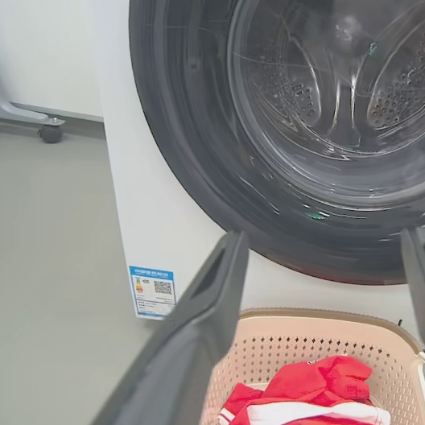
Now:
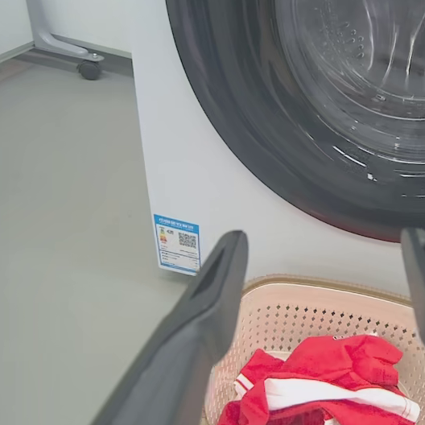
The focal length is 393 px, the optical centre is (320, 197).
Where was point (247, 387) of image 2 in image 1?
[230, 419]
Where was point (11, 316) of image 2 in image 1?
out of view
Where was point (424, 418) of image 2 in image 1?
[396, 424]
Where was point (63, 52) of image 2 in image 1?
[24, 119]
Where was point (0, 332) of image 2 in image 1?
out of view
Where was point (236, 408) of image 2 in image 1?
out of view
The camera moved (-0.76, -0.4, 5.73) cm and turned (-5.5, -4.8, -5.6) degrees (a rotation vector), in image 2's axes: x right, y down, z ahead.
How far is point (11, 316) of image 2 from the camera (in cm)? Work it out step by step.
Same point in image 1: out of view, so can't triangulate
Estimated depth ~ 46.1 cm
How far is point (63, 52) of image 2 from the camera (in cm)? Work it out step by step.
Same point in image 1: (24, 119)
Lens distortion: too large to triangulate
Estimated depth ~ 96.4 cm
